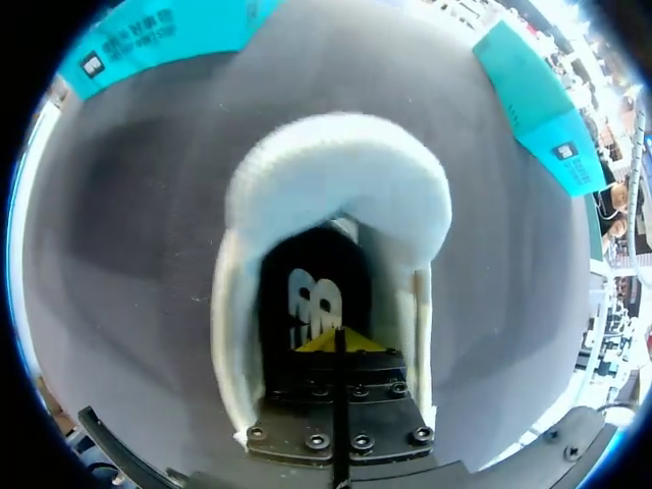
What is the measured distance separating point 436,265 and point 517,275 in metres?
0.145

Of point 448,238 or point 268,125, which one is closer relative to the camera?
point 268,125

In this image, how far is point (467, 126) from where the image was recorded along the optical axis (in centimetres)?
19.9

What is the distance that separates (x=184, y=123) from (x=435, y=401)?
362 mm

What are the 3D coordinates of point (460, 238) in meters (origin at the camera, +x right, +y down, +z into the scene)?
(0.114, -0.011, 0.181)

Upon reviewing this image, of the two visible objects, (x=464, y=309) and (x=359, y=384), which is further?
(x=464, y=309)

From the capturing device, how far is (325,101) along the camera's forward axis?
159 millimetres

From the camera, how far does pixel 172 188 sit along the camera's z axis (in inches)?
4.97

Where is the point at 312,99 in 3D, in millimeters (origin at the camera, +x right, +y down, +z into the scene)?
(-26, -135, 156)

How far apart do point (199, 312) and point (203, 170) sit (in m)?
0.107

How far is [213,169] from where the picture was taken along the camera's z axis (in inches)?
5.32

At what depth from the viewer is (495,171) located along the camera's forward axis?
8.04 inches

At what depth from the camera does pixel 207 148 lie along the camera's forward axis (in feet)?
0.440

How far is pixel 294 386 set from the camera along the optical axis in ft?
0.209

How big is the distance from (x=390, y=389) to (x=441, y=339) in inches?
5.37

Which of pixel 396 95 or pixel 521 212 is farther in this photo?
pixel 521 212

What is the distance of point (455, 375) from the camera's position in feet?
0.566

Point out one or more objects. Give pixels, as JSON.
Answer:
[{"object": "insole", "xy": [307, 295]}]
